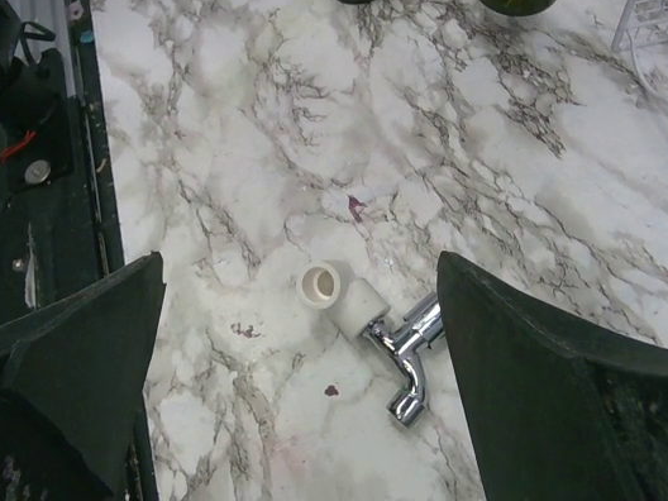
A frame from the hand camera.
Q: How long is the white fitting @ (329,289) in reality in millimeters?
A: 56
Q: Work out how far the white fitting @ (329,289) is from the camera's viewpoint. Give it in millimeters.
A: 347
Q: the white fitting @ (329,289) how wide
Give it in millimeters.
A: 31
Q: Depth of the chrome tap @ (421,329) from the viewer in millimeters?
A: 334
